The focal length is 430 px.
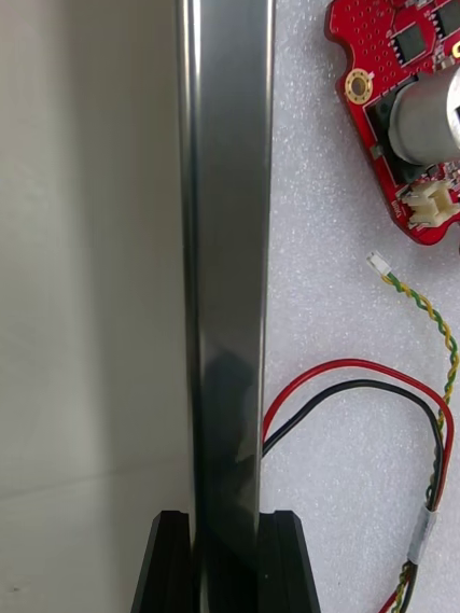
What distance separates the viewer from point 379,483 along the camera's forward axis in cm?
16.9

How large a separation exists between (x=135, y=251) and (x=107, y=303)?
1.5 cm

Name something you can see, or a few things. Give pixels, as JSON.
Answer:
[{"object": "round red circuit board", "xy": [433, 113]}]

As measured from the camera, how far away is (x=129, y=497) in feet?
0.42

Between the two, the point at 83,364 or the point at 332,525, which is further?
the point at 332,525

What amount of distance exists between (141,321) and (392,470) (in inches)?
4.85

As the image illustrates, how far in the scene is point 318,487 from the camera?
0.519 ft

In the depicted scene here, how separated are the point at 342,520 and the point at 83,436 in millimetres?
113

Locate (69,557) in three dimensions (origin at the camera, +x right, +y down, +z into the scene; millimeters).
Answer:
(-49, 77, 127)

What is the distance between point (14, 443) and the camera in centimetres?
11.0

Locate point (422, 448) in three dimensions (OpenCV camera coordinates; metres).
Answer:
(0.079, 0.058, 0.171)

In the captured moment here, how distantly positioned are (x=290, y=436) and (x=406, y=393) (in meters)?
0.05

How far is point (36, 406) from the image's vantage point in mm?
109

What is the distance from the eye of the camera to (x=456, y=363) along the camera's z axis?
0.16 m

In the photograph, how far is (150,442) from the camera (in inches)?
4.87

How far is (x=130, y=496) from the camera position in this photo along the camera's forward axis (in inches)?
5.00

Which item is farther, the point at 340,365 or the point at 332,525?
the point at 332,525

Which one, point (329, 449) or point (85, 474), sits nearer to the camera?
point (85, 474)
